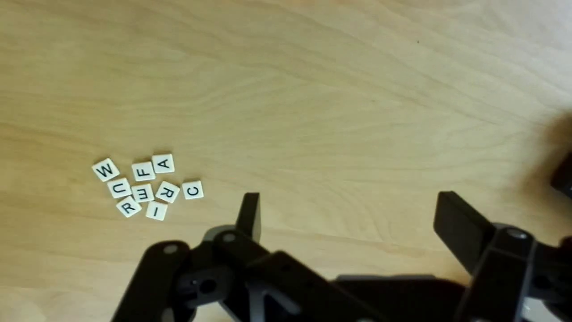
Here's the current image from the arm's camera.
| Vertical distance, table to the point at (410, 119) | 0 mm. |
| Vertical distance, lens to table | 320 mm. |
